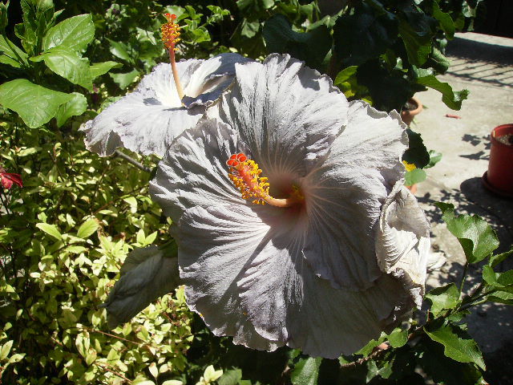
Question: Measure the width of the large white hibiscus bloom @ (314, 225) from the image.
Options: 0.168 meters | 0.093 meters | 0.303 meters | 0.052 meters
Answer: 0.168 meters

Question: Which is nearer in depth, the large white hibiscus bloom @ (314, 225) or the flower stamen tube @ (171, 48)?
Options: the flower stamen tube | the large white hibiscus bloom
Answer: the large white hibiscus bloom

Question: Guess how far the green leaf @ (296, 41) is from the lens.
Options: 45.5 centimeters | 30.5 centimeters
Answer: 45.5 centimeters

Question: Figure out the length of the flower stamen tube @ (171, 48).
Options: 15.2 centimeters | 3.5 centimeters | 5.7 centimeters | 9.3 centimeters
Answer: 5.7 centimeters

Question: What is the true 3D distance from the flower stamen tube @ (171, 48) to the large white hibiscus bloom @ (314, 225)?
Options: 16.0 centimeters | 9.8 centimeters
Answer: 16.0 centimeters

